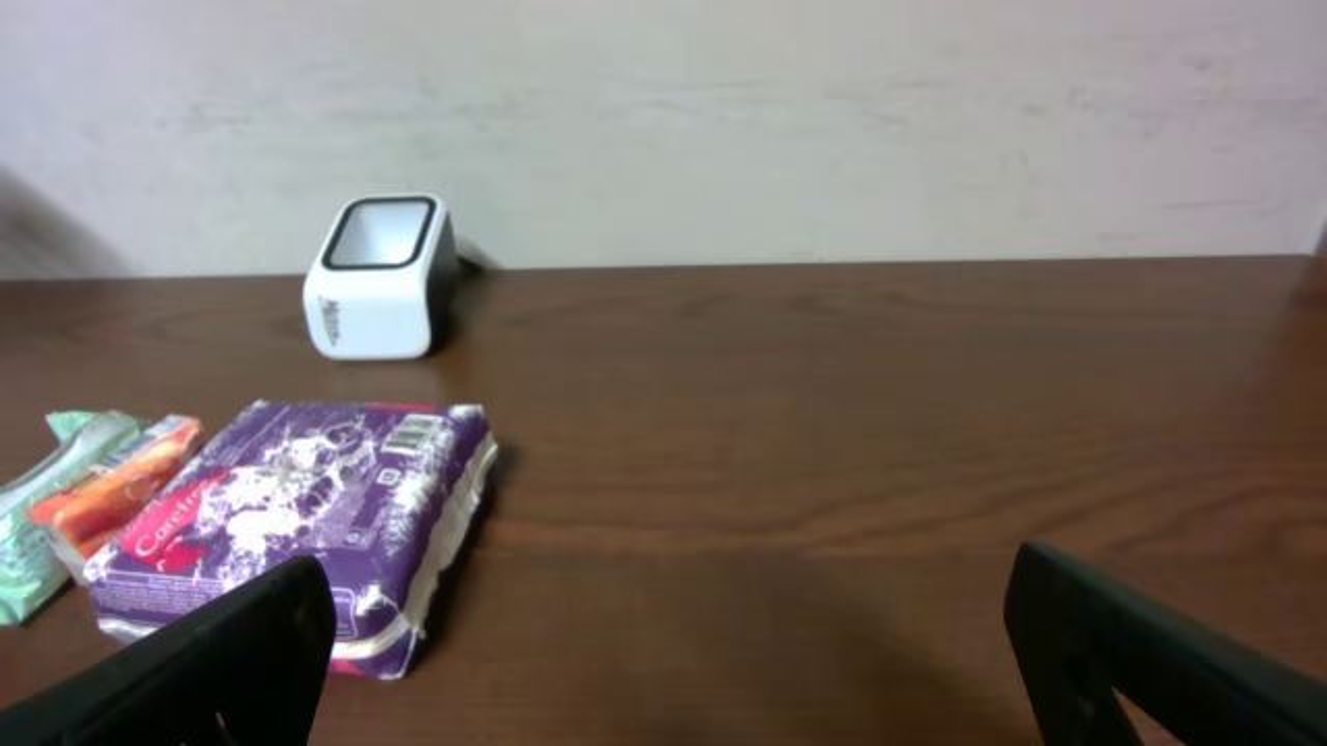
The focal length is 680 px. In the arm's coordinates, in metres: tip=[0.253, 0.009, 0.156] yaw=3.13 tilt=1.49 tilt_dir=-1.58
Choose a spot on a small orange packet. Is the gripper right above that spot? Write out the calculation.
Small orange packet: at (86, 514)
Where the gripper would land: below the picture
Offset right in the picture: about -0.253 m
Offset up in the picture: about 0.151 m
Picture right, in the arm's axes = (cos(yaw), sin(yaw)) = (cos(3.13), sin(3.13)) = (-1.000, 0.012)
Picture up, in the arm's axes = (-sin(yaw), cos(yaw)) = (-0.012, -1.000)
Move = offset right * picture right + offset up * picture up = -0.253 * (-1.000, 0.012) + 0.151 * (-0.012, -1.000) = (0.251, -0.154) m
New position = tip + move = (0.253, 0.009) + (0.251, -0.154) = (0.504, -0.145) m
Distance to move = sqrt(0.251^2 + (-0.154)^2) = 0.294 m
Lined up (within 0.02 m)? 0.294 >= 0.02, so no
